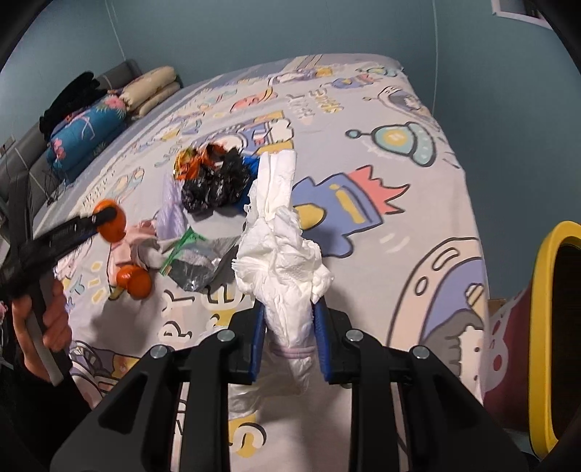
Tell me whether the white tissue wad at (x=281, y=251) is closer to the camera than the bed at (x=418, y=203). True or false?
true

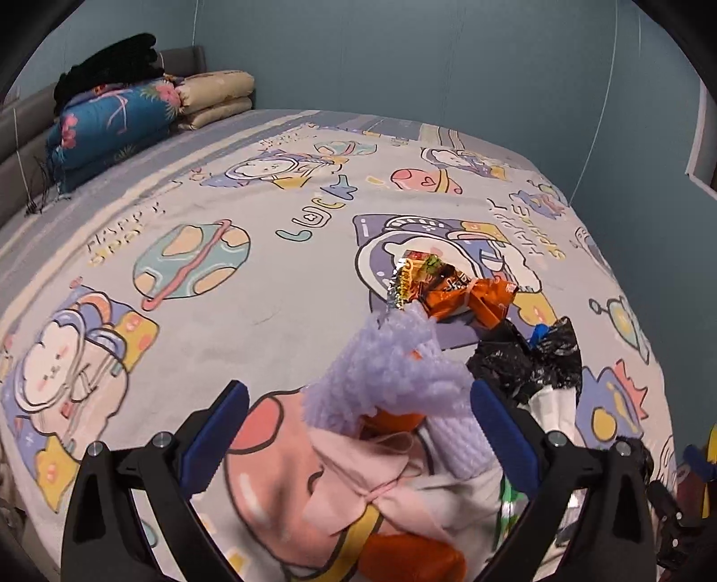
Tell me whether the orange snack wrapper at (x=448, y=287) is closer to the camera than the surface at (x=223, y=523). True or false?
false

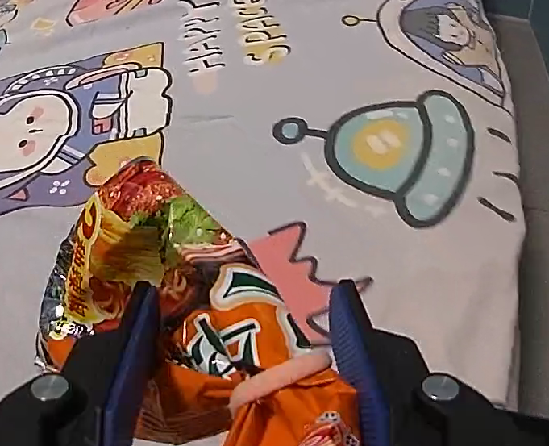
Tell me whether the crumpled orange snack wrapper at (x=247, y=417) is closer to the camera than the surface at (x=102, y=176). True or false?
true

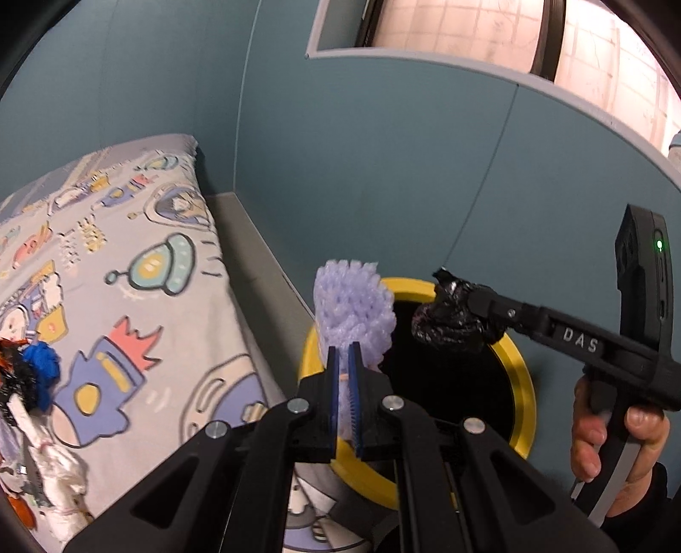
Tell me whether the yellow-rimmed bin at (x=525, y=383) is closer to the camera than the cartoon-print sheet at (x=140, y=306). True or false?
true

